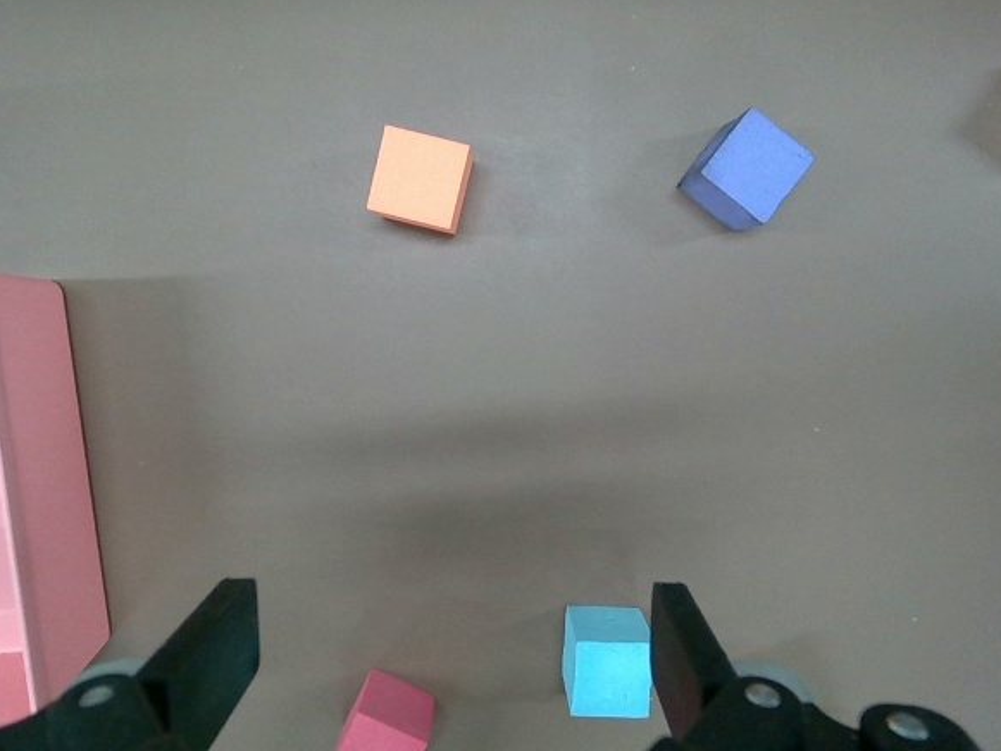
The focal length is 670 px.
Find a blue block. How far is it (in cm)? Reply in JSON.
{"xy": [753, 164], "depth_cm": 45.6}
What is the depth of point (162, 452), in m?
0.531
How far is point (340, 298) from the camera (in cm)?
52.2
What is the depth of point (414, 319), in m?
0.525
